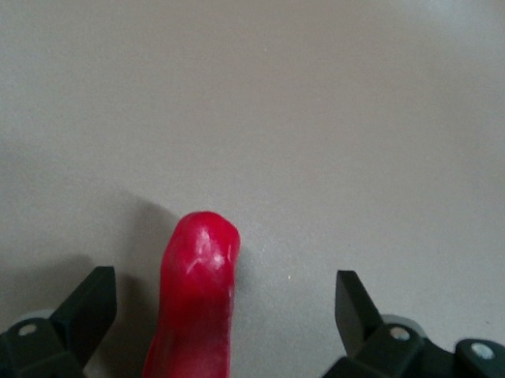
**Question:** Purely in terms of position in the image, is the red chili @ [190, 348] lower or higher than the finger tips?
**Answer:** lower

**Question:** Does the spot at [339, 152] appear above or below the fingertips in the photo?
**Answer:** above

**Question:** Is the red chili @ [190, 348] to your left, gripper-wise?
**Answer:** yes

